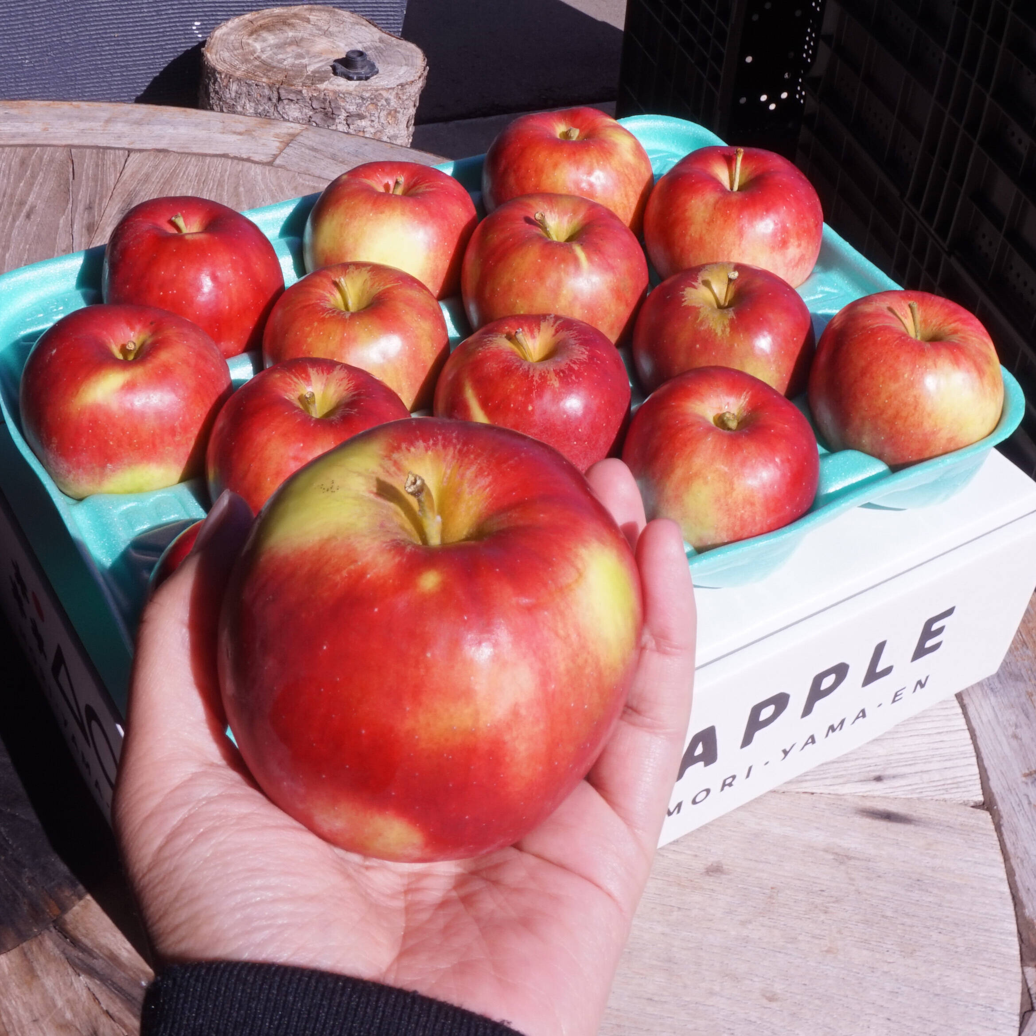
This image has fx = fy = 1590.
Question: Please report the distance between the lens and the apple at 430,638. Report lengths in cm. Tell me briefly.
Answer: Around 31.3cm.

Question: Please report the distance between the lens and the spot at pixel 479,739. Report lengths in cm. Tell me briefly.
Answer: Around 31.8cm.

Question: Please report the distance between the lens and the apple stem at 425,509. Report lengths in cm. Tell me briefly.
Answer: Around 32.5cm.

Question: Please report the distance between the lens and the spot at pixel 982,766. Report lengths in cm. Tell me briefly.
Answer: Around 48.1cm.

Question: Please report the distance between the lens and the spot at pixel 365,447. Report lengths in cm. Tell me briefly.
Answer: Around 34.1cm.

